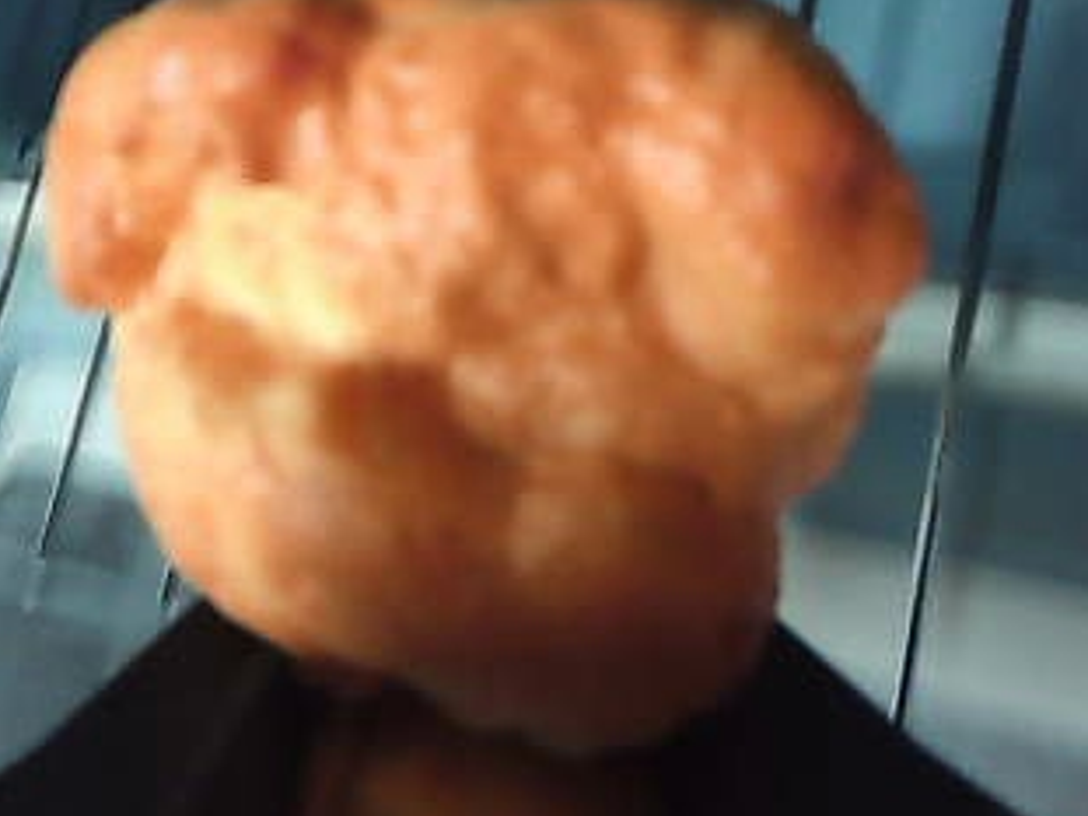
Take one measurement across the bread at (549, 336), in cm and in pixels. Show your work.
Real size ≈ 4.8 cm
Endpoints: (55, 127), (835, 457)
Size in pixels = √((835 − 55)² + (457 − 127)²) = 847 px
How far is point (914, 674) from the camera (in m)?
0.223
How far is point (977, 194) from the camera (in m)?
0.232
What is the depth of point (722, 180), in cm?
8.1
